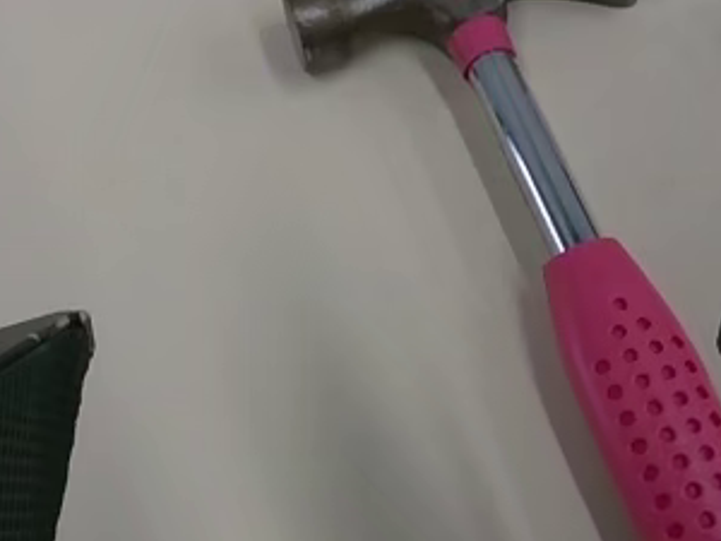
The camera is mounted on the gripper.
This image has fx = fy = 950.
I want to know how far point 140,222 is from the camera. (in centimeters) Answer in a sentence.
Relative to the camera, point 140,222 sits at a depth of 20.1 centimeters.
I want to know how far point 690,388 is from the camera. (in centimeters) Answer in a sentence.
Relative to the camera, point 690,388 sits at a depth of 15.9 centimeters.
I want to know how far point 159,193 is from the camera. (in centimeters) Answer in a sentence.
Relative to the camera, point 159,193 sits at a depth of 20.3 centimeters.
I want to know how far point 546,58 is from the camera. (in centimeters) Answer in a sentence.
Relative to the camera, point 546,58 sits at a depth of 20.5 centimeters.
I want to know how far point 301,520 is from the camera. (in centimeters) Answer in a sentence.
Relative to the camera, point 301,520 sits at a depth of 17.0 centimeters.
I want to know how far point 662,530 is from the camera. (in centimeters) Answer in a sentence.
Relative to the camera, point 662,530 sits at a depth of 15.2 centimeters.
